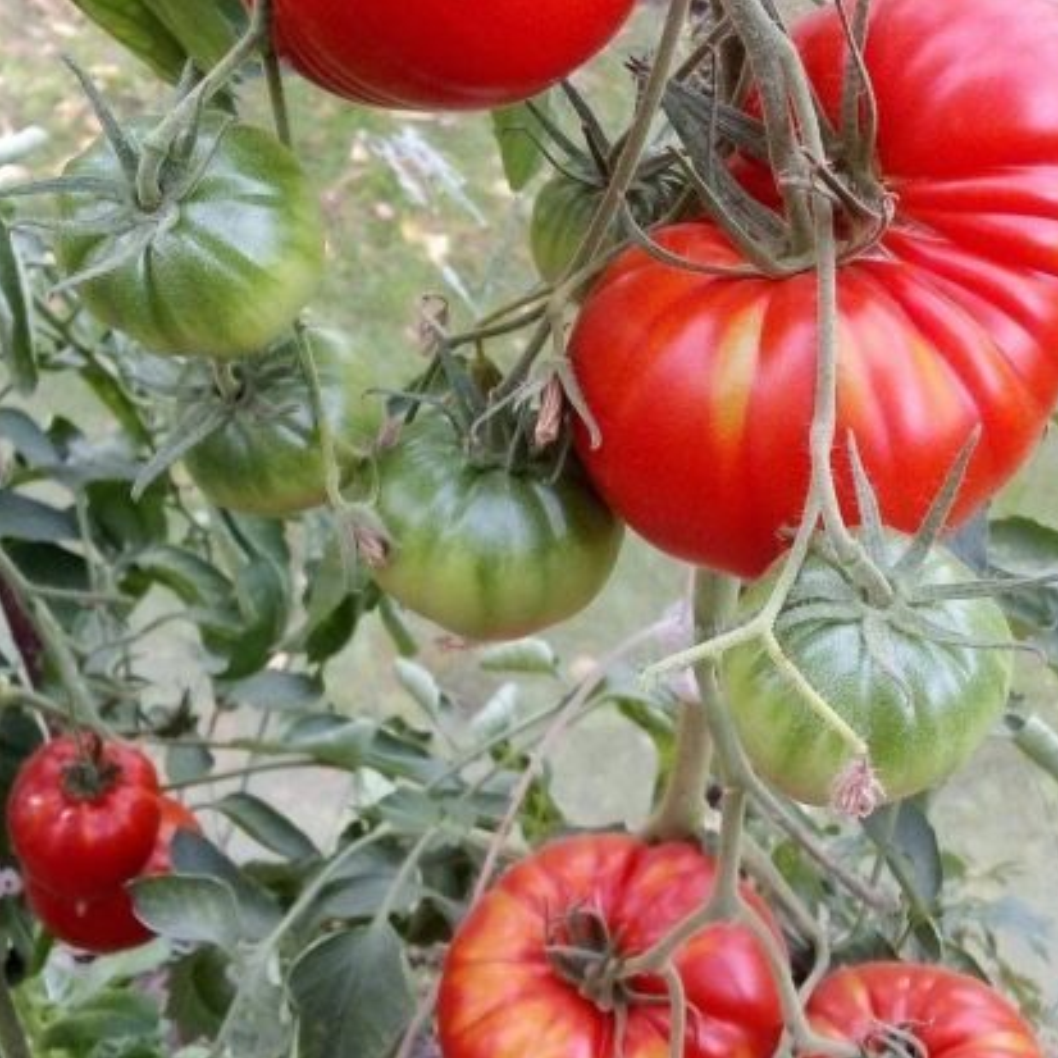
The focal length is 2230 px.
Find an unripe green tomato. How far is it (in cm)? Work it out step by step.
Location: (869, 677)
Opposite edges: (731, 710), (1013, 644)
Size in pixels = √((1013 - 731)² + (710 - 644)²) = 290 px
True size ≈ 4.9 cm
Depth = focal length · true size / size in pixels = 2230 · 4.9 / 290 = 37.7 cm
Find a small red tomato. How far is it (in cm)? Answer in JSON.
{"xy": [590, 1020], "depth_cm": 51.6}
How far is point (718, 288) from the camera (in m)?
0.41
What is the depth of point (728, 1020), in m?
0.52
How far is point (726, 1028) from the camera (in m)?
0.52
